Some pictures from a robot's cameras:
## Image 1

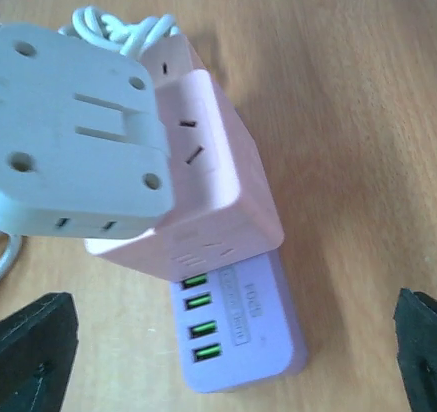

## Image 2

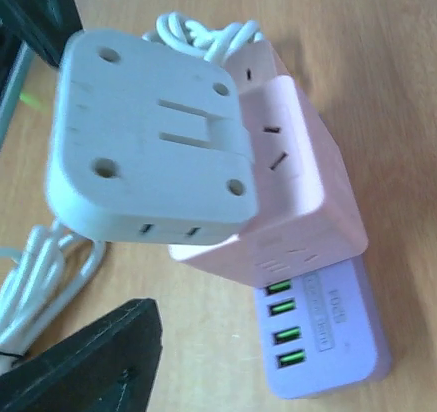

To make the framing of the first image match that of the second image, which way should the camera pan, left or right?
left
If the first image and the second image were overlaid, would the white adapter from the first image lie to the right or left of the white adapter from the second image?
left
